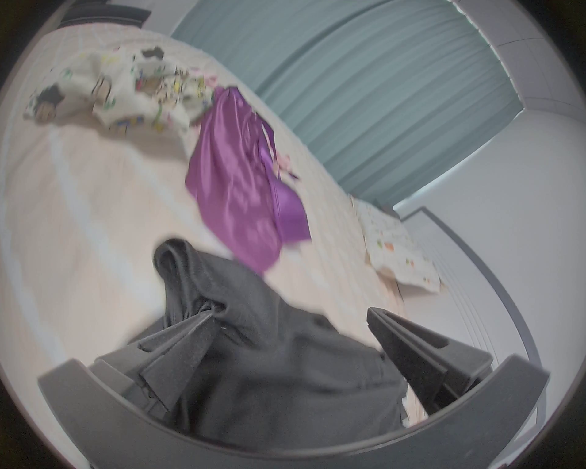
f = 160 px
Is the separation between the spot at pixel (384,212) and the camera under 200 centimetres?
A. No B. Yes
B.

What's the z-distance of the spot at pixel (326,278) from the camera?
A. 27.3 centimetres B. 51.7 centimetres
A.

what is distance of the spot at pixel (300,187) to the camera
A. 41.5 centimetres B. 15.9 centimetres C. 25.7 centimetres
A.

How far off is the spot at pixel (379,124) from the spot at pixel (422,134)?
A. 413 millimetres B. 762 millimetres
A.

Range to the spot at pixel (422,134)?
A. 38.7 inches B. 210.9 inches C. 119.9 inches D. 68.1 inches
A.

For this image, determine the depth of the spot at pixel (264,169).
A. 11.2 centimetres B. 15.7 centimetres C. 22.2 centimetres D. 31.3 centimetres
C.

